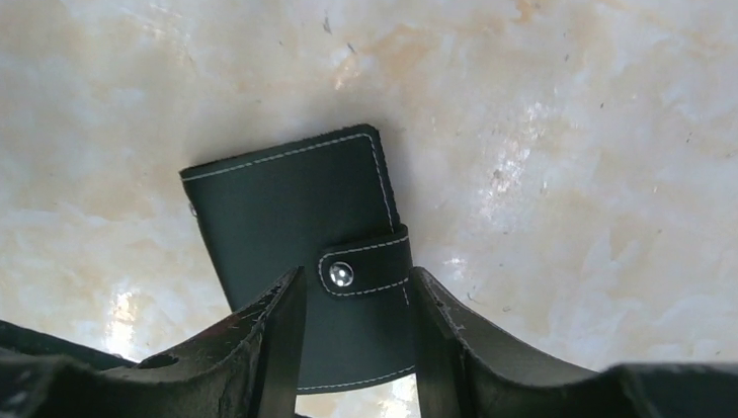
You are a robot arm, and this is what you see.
Q: Tell me the distance between the camera and pixel (571, 111).
A: 16.4 cm
Q: How far does pixel (14, 2) lie from the point of view of this shot?
A: 16.0 cm
Q: Nearer to camera: pixel (301, 201), or pixel (685, 350)?
A: pixel (301, 201)
Q: Tell me the distance between pixel (452, 177) and pixel (188, 263).
A: 12.0 cm
Q: is pixel (70, 205) further away than 8 cm from cam
Write 1 for yes and 0 for no.
A: 1
Q: How far into the scene is pixel (188, 263), counting from the camera?
A: 19.3 cm
